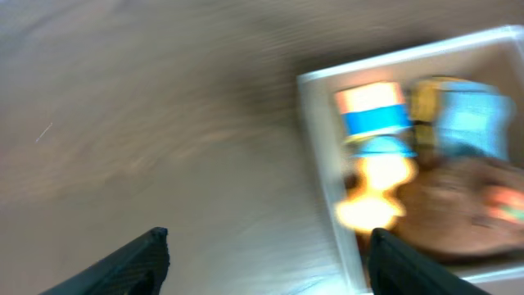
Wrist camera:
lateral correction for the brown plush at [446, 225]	right by 14.6 centimeters
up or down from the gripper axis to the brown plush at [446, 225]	down
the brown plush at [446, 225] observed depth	20.9 centimeters
